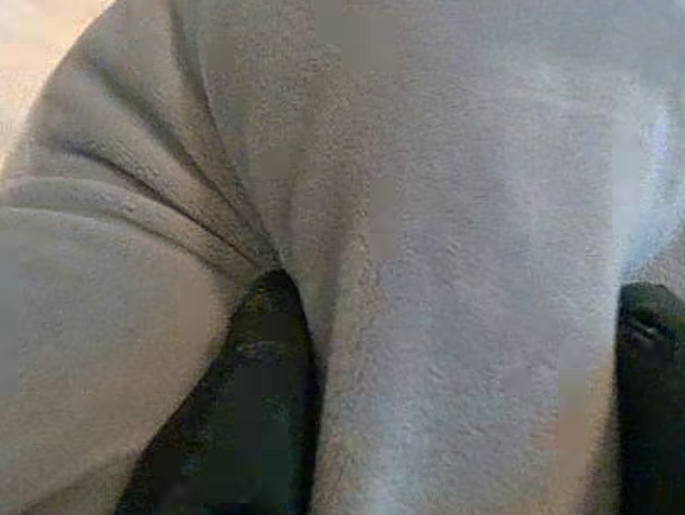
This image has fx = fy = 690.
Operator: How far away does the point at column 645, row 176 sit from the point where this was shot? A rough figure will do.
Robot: 9 centimeters.
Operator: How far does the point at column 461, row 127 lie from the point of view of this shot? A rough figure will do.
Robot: 8 centimeters.
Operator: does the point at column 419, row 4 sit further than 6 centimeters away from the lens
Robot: Yes.
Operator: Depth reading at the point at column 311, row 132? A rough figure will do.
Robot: 9 centimeters.
